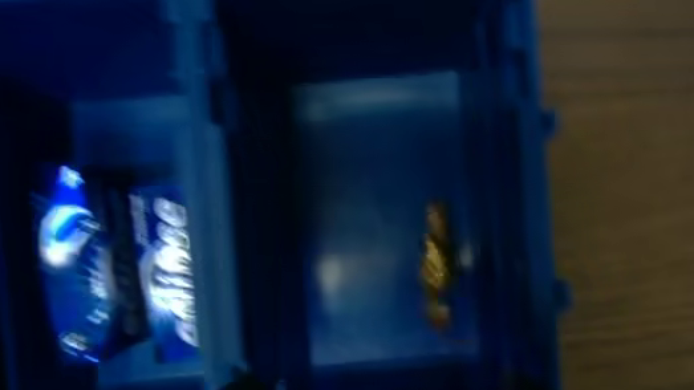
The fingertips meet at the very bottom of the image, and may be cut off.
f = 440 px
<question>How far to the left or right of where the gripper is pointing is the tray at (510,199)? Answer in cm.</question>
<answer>3.6 cm right</answer>
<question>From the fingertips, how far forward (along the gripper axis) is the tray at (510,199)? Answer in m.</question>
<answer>~0.058 m</answer>
